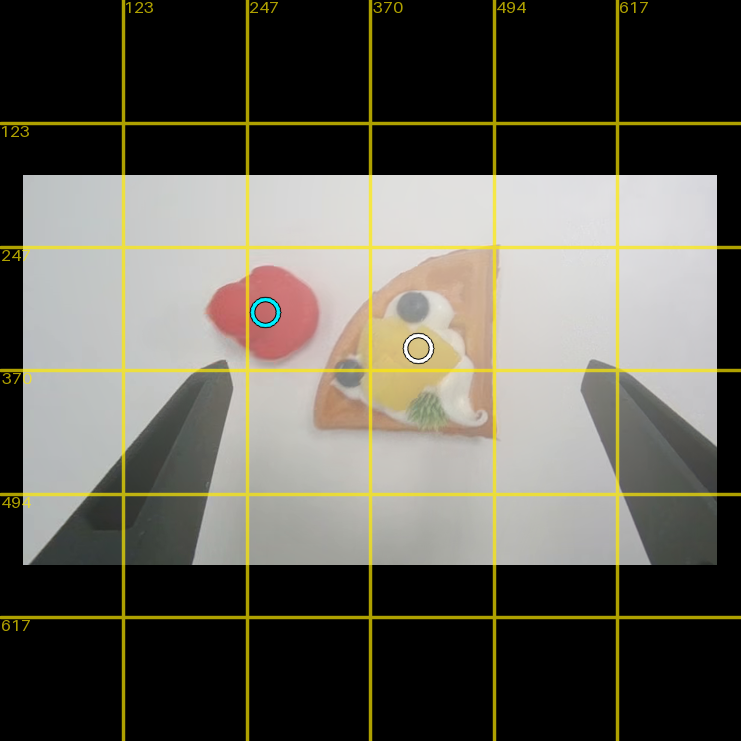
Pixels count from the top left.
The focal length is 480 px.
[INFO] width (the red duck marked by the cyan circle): 46 millimeters
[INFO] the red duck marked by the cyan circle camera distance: 226 millimeters
